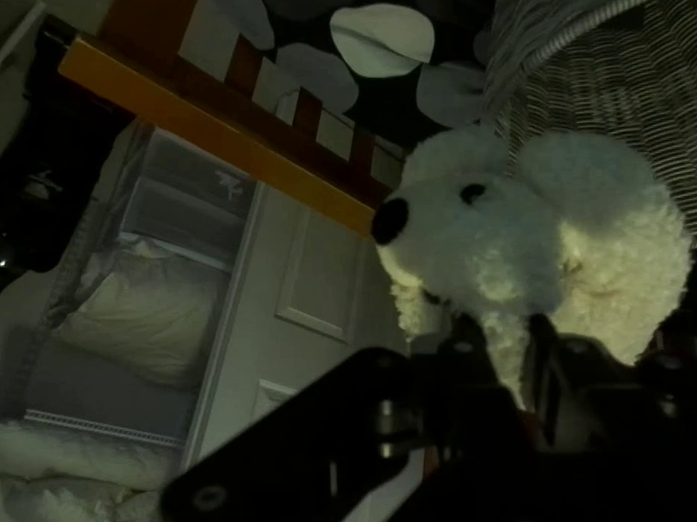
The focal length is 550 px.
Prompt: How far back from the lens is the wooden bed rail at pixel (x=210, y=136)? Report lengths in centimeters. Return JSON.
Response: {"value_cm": 64.1}

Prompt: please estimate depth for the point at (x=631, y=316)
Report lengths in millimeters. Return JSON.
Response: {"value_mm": 174}

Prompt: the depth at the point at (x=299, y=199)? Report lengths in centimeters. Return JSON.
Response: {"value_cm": 73.1}

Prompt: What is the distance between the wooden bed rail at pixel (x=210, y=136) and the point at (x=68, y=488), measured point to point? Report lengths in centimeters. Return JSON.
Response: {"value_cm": 100.3}

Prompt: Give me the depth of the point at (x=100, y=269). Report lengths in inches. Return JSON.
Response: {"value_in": 56.4}

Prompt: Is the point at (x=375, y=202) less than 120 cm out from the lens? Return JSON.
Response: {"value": true}

